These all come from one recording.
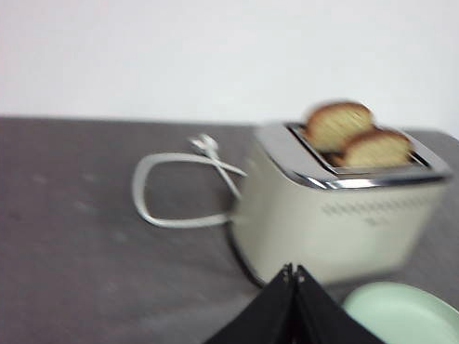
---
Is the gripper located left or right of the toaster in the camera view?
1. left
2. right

1

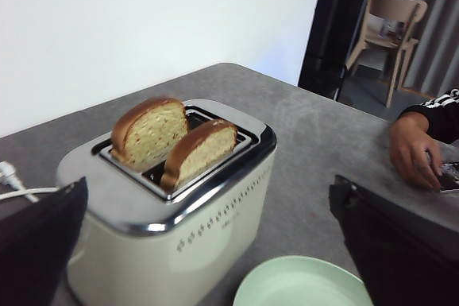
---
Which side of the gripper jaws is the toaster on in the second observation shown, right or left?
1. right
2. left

2

